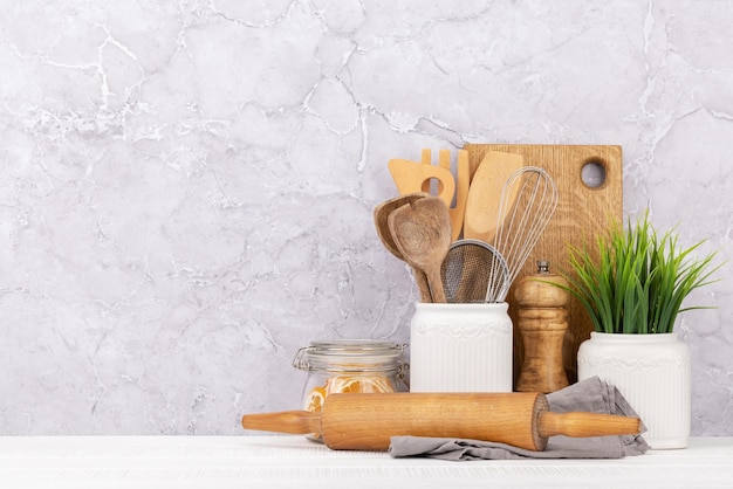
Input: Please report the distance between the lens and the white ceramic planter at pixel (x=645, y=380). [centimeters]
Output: About 160 cm
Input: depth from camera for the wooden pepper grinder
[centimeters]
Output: About 165 cm
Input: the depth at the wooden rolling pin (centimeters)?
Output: About 152 cm
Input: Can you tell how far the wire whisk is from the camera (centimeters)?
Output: About 172 cm
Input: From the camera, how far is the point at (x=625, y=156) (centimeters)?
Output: About 175 cm
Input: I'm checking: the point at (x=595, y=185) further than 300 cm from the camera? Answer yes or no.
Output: No
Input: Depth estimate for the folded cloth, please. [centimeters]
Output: About 153 cm
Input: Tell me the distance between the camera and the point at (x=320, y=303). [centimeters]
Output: About 173 cm
